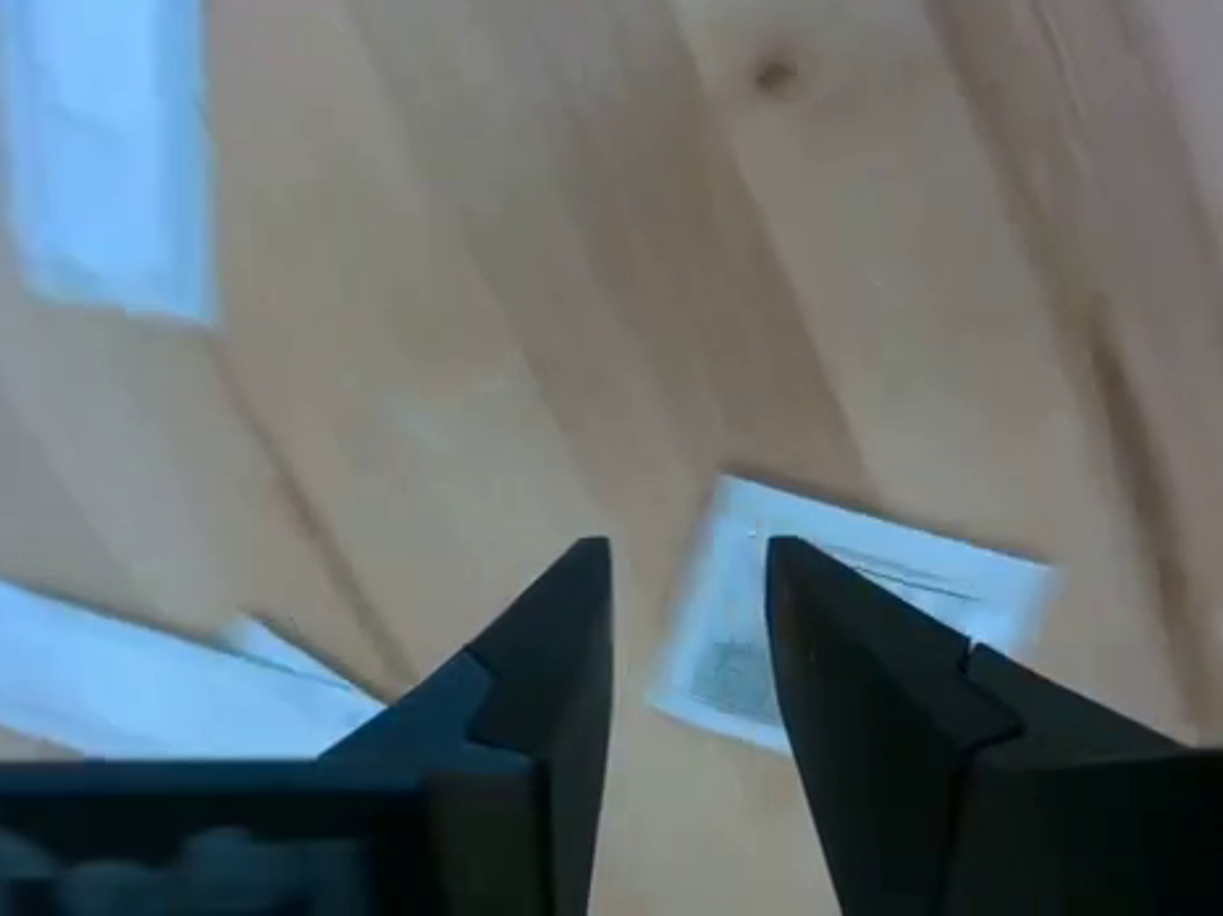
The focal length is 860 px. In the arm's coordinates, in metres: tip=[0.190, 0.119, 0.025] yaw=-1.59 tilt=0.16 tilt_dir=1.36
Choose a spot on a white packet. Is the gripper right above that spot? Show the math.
White packet: at (730, 615)
Spot straight below the gripper: (722, 481)
Offset right in the picture ≈ 0.002 m
Offset up in the picture ≈ -0.025 m
Picture right, in the arm's axes = (cos(yaw), sin(yaw)) = (cos(-1.59), sin(-1.59)) = (-0.019, -1.000)
Picture up, in the arm's axes = (-sin(yaw), cos(yaw)) = (1.000, -0.019)
Move = offset right × picture right + offset up × picture up = 0.002 × (-0.019, -1.000) + (-0.025) × (1.000, -0.019) = (-0.025, -0.002) m
Goal = tip + move = (0.190, 0.119) + (-0.025, -0.002) = (0.165, 0.117) m
Length of the move = √((-0.025)² + (-0.002)²) = 0.025 m
Lined up (within 0.02 m)? 0.025 ≥ 0.02, so no
